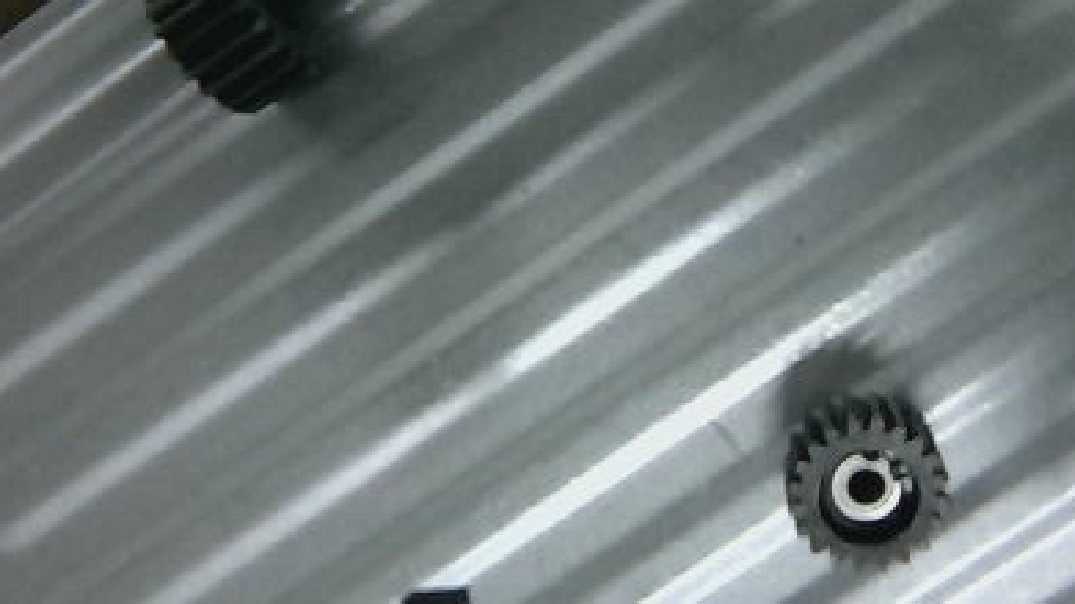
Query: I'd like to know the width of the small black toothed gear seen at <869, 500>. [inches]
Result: 0.8 inches
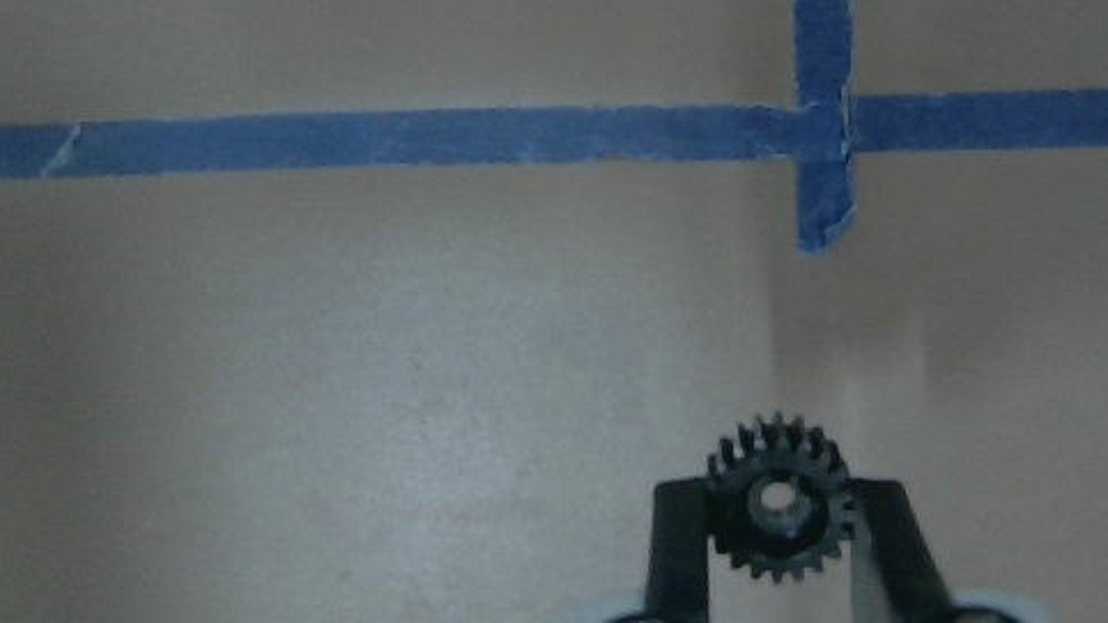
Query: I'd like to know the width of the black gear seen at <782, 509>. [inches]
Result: 0.8 inches
